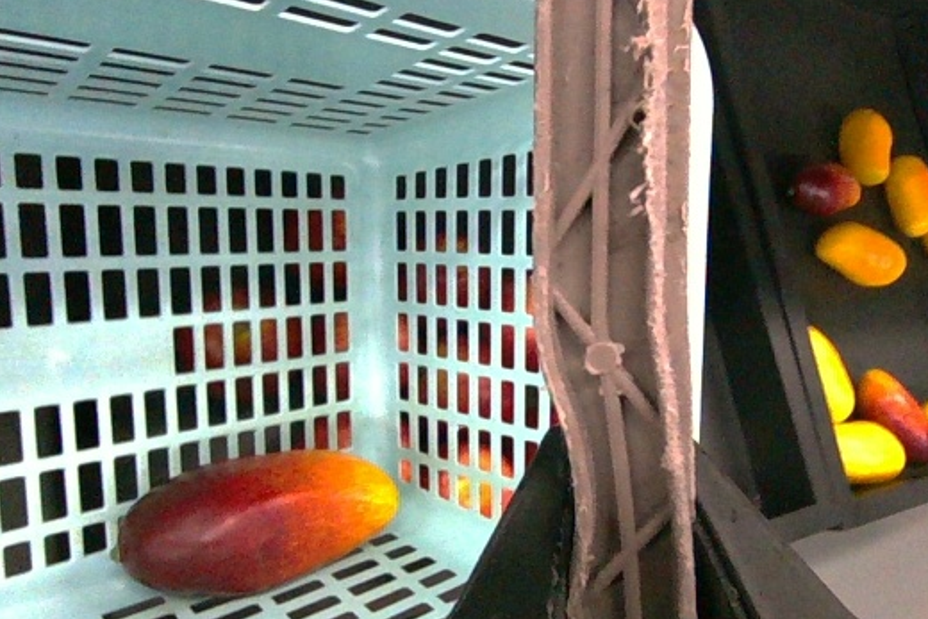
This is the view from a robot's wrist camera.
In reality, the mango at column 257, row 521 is 5.8 cm wide.
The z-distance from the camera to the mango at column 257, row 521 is 30.2 cm.
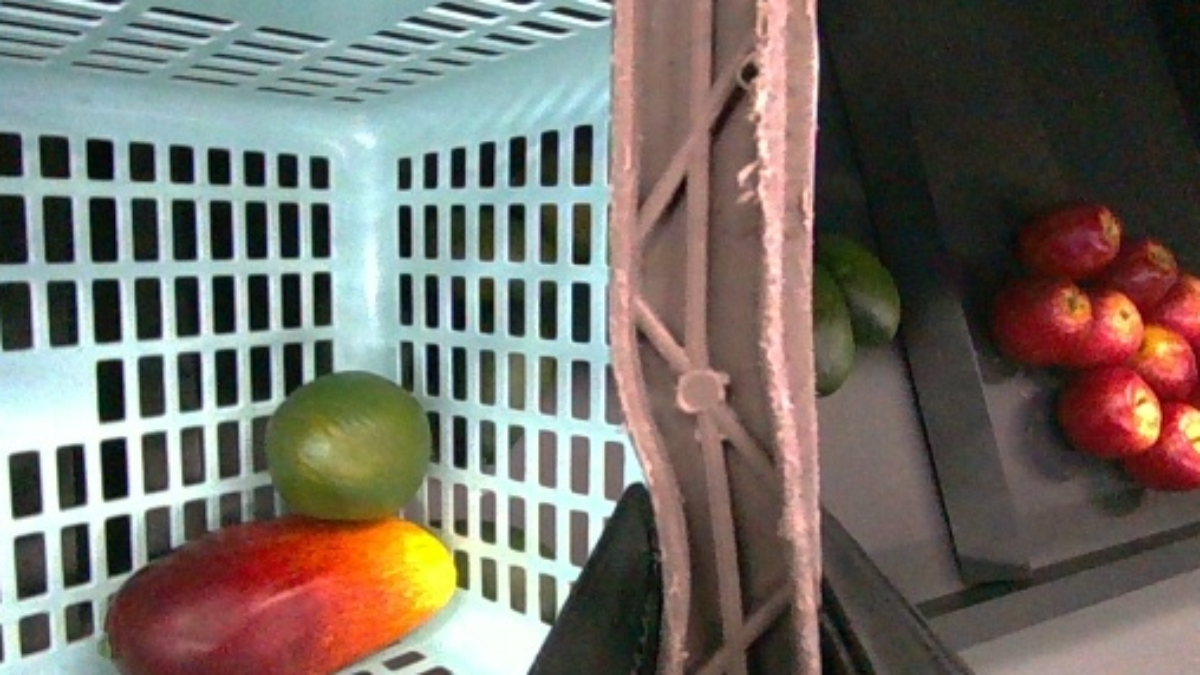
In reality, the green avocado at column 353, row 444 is 5.8 cm wide.
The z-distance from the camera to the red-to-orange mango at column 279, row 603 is 30.9 cm.
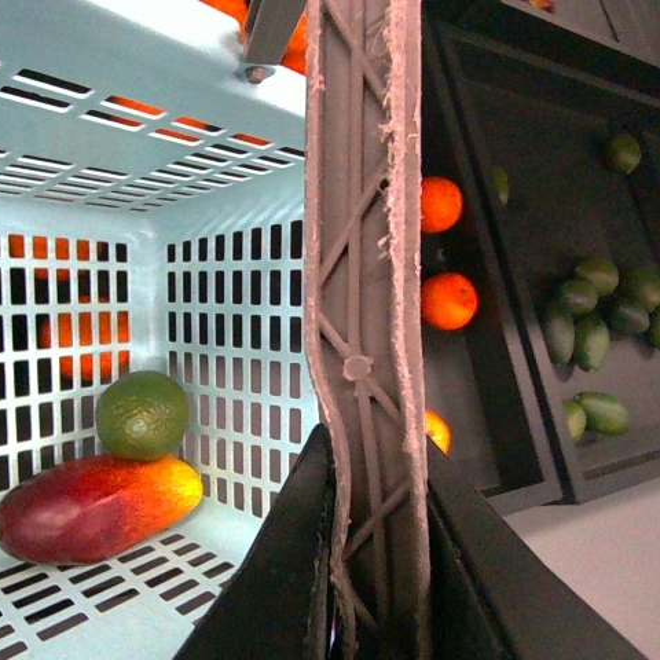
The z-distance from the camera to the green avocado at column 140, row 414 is 32.6 cm.
